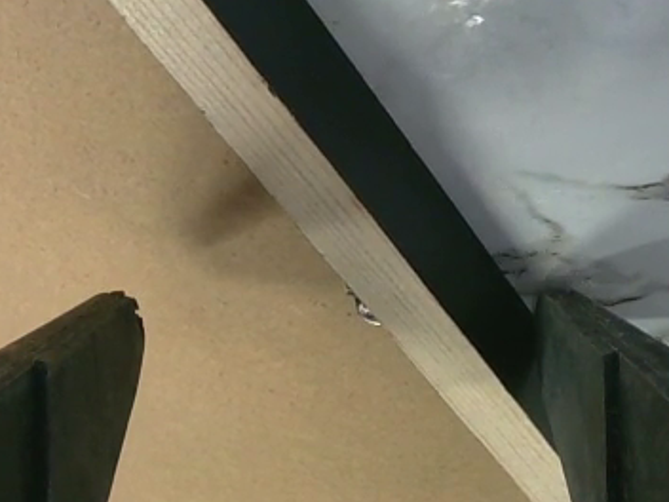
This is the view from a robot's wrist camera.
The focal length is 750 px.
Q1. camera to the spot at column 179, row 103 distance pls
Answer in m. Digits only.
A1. 0.140

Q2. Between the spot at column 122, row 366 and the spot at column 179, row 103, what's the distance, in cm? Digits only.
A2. 4.9

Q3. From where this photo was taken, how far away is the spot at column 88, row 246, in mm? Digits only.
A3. 184

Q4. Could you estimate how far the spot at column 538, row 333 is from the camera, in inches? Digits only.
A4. 5.7

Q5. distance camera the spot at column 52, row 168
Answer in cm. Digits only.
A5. 16.8

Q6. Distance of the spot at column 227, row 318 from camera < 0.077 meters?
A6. no

